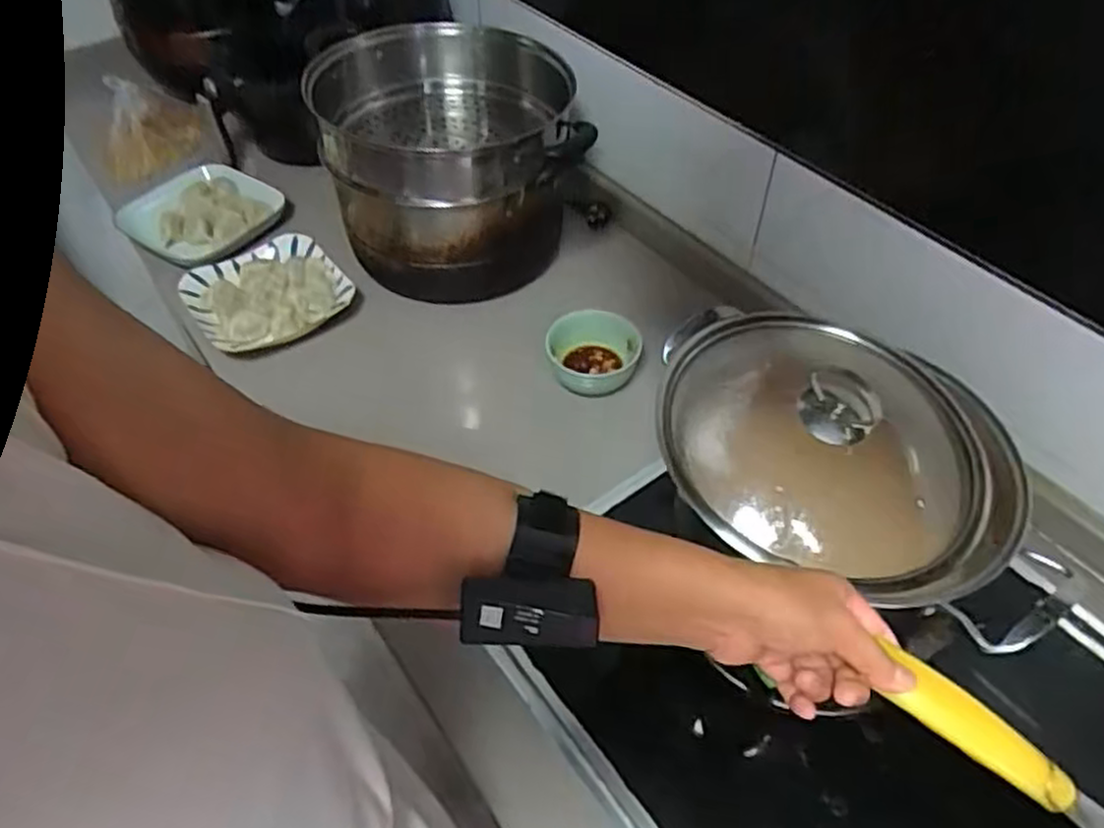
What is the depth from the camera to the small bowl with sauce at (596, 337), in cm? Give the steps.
Opposite edges: (544, 350), (643, 350)
Actual span parallel to the image plane ≈ 11.3 cm
Span in pixels = 643 - 544 = 99 px
Focal length ≈ 750 px
Depth = focal length · actual span / span in pixels = 750 · 11.3 / 99 = 85.6 cm
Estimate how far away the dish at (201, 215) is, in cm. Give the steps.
Opposite edges: (116, 223), (286, 200)
Actual span parallel to the image plane ≈ 24.1 cm
Span in pixels = √((286 - 116)² + (223 - 200)²) = 172 px
Depth = focal length · actual span / span in pixels = 750 · 24.1 / 172 = 105.1 cm
